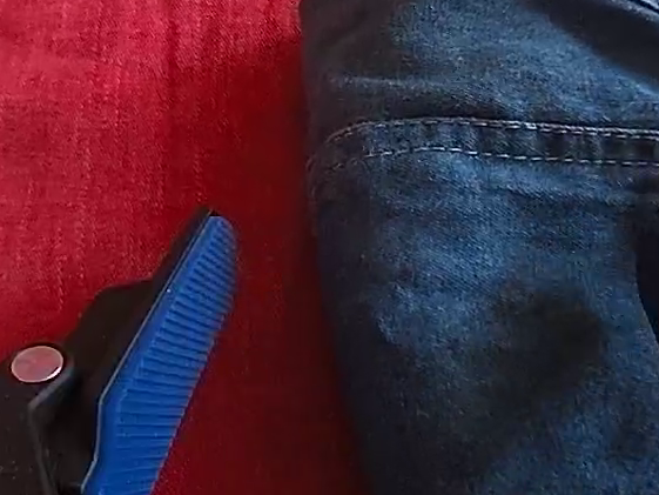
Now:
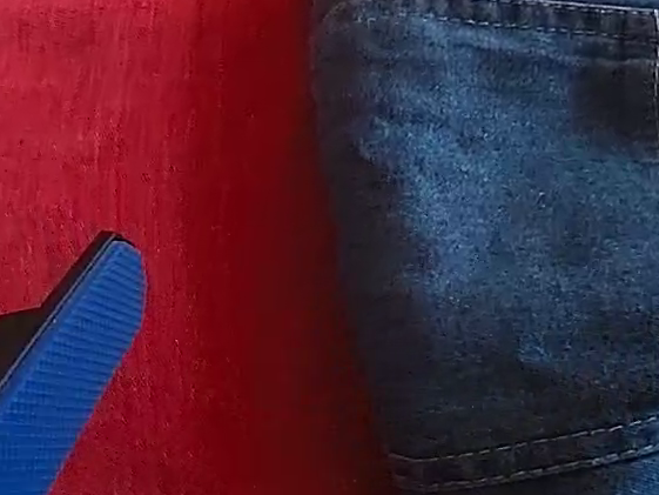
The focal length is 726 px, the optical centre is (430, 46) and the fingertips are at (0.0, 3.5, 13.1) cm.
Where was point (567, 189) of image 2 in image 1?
[620, 362]
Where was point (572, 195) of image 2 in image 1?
[626, 369]
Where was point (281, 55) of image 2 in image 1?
[270, 172]
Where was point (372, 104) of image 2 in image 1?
[393, 269]
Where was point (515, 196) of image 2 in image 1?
[561, 376]
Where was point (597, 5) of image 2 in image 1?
[651, 131]
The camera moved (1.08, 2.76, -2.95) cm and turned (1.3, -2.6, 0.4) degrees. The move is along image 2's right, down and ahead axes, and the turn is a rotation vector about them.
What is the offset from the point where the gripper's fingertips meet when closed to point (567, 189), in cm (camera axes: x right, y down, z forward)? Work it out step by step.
In image 1: (620, 362)
Lens distortion: too large to triangulate
Depth by eye: about 13.9 cm
Right of the camera = (x - centre x) * depth / focal length = (567 - 430) * 13.9 / 726 = 2.6 cm
Down from the camera = (y - centre y) * depth / focal length = (189 - 46) * 13.9 / 726 = 2.7 cm
From the fingertips = (right, down, depth) - fingertips = (2.6, 2.7, 13.9) - (0.0, 3.5, 13.1) = (2.6, -0.8, 0.8) cm
Between the fingers? maybe
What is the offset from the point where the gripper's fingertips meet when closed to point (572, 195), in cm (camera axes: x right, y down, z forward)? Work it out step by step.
In image 1: (626, 369)
Lens distortion: too large to triangulate
Depth by eye: about 13.8 cm
Right of the camera = (x - centre x) * depth / focal length = (572 - 430) * 13.8 / 726 = 2.7 cm
Down from the camera = (y - centre y) * depth / focal length = (195 - 46) * 13.8 / 726 = 2.8 cm
From the fingertips = (right, down, depth) - fingertips = (2.7, 2.8, 13.8) - (0.0, 3.5, 13.1) = (2.7, -0.7, 0.7) cm
Between the fingers? maybe
